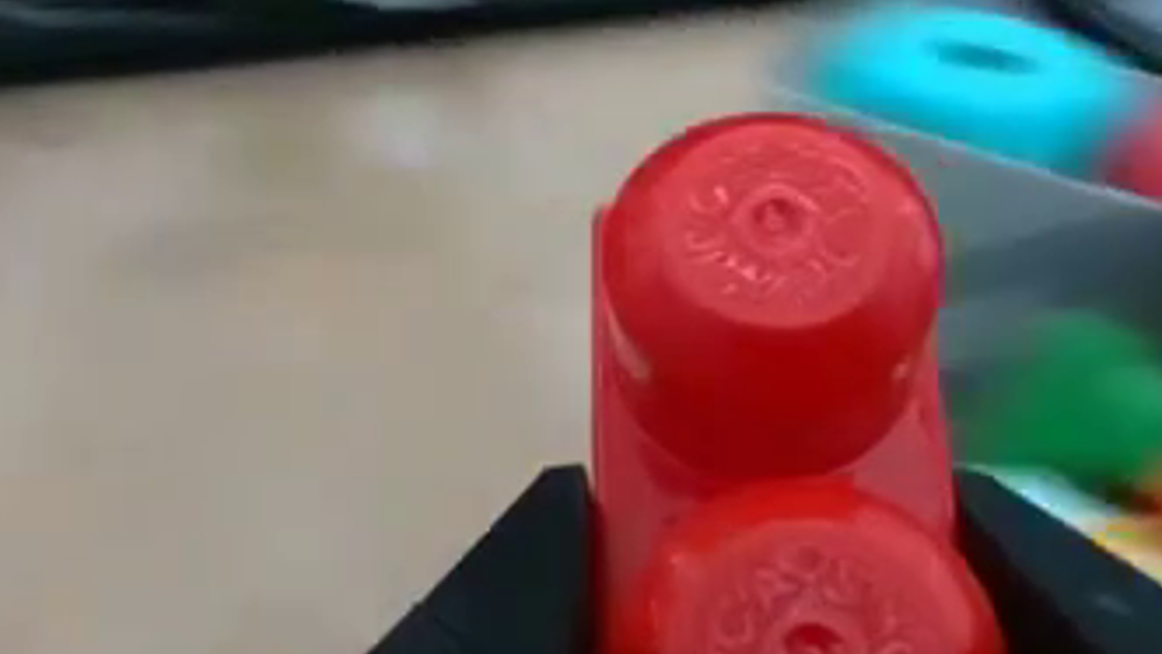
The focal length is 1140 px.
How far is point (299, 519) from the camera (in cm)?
29.1
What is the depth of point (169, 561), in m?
0.279
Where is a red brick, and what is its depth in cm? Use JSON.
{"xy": [771, 498], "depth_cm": 7.8}
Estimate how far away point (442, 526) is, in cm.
29.1
